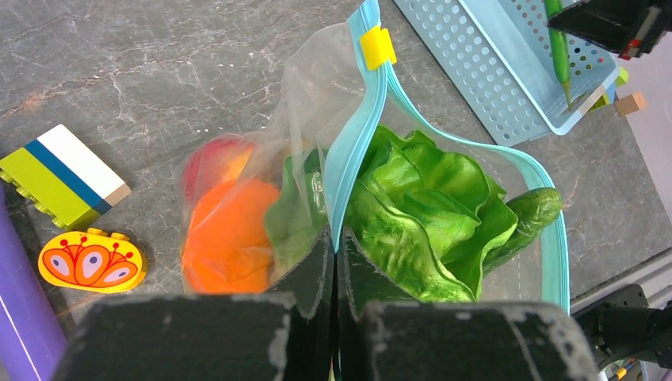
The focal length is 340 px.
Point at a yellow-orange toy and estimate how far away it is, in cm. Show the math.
Location: (89, 261)
Opposite edges: (88, 290), (97, 229)
Apparent size = √((97 − 88)² + (290 − 229)²) = 62 px
Real size ≈ 4.3 cm
Distance = focal length × real size ÷ apparent size = 340 × 4.3 ÷ 62 = 23.6 cm
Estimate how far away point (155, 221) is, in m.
0.293
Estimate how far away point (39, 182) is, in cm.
24.3
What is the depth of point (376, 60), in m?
0.130
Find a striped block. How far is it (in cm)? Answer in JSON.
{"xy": [62, 176], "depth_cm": 24.9}
